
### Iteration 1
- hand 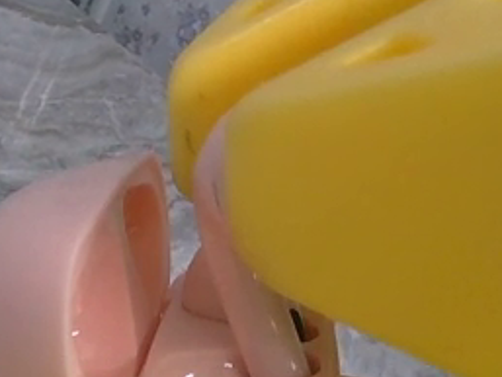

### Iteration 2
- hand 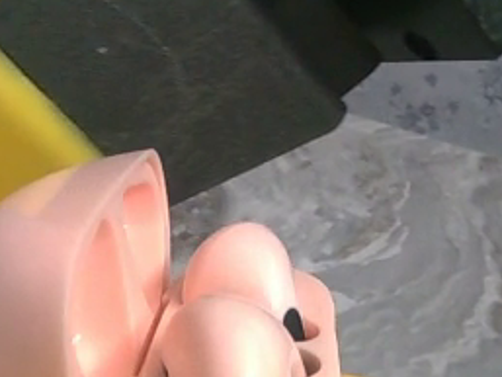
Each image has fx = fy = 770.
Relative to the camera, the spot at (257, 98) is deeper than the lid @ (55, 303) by 56 millimetres.
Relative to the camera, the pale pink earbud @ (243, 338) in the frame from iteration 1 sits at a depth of 70 millimetres.
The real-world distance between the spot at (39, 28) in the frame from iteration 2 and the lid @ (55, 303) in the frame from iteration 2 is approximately 57 millimetres.
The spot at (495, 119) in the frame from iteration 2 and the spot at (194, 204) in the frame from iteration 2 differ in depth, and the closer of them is the spot at (194, 204) in the frame from iteration 2.
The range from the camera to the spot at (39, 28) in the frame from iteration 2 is 103 millimetres.
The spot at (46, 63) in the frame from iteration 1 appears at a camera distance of 619 millimetres.
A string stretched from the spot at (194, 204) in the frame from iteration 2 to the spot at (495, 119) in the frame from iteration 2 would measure 310 millimetres.
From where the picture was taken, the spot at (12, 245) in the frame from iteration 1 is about 62 millimetres away.
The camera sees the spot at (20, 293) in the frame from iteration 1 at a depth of 60 millimetres.
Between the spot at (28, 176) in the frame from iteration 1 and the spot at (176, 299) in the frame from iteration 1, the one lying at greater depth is the spot at (28, 176) in the frame from iteration 1.
